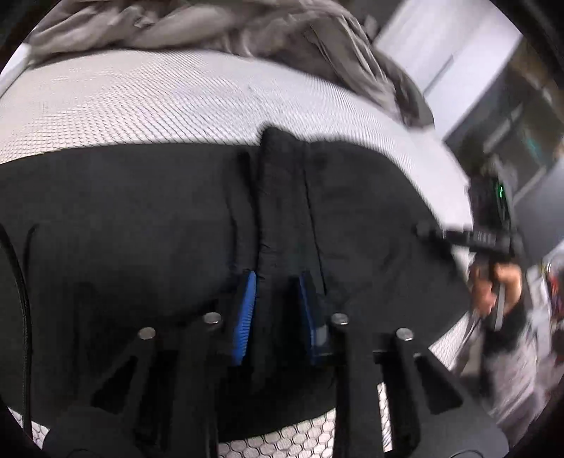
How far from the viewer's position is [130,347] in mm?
62

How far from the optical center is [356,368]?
0.185ft

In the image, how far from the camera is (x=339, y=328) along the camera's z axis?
7.7cm

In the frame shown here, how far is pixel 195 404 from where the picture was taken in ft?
0.143

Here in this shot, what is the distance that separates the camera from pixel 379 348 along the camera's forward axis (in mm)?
67

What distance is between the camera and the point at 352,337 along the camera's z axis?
0.072m

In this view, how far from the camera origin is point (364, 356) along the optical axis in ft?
0.202

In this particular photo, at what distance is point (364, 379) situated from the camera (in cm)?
5.1

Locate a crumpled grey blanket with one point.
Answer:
[246,31]

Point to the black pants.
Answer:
(140, 229)
